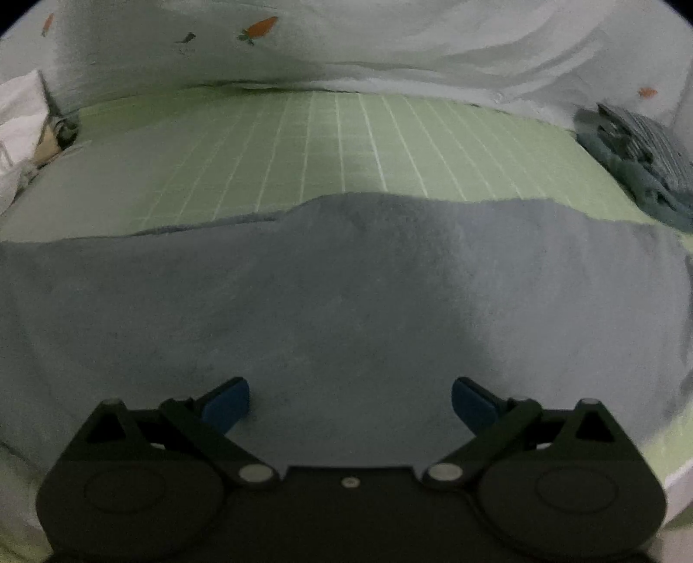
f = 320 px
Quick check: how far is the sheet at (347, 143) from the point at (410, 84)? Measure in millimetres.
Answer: Approx. 232 mm
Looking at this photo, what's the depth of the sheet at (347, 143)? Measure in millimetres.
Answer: Approx. 345 mm
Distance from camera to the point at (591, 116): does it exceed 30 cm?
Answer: Yes
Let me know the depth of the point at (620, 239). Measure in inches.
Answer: Approx. 10 in
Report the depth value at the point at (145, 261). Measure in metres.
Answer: Approx. 0.20 m
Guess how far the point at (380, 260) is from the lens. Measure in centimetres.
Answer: Approx. 21 cm
